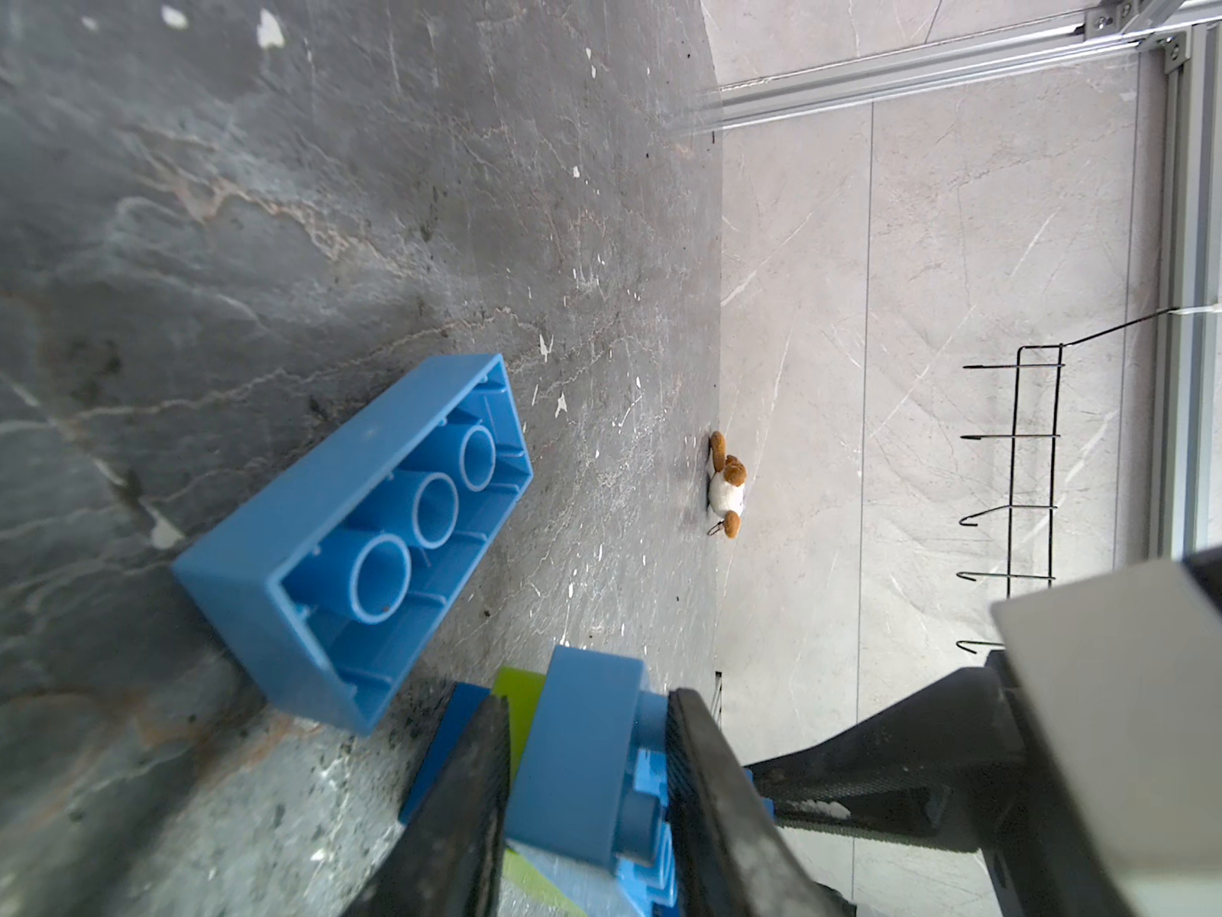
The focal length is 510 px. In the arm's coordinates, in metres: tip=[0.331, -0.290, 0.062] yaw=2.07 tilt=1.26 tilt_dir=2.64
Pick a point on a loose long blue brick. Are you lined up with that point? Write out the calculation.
Loose long blue brick: at (365, 534)
Spot straight below the gripper: (380, 691)
Gap right in the image: about -0.029 m
Gap up in the image: about 0.035 m
Image right, in the arm's axes = (cos(yaw), sin(yaw)) = (cos(2.07), sin(2.07)) = (-0.479, 0.878)
Image up, in the arm's axes = (-sin(yaw), cos(yaw)) = (-0.878, -0.479)
Move = gap right * image right + gap up * image up = -0.029 * (-0.479, 0.878) + 0.035 * (-0.878, -0.479) = (-0.017, -0.042) m
Target = tip + move = (0.331, -0.290) + (-0.017, -0.042) = (0.314, -0.332) m
Distance to move = sqrt((-0.017)^2 + (-0.042)^2) = 0.045 m
Lined up (within 0.02 m)? 0.045 >= 0.02, so no
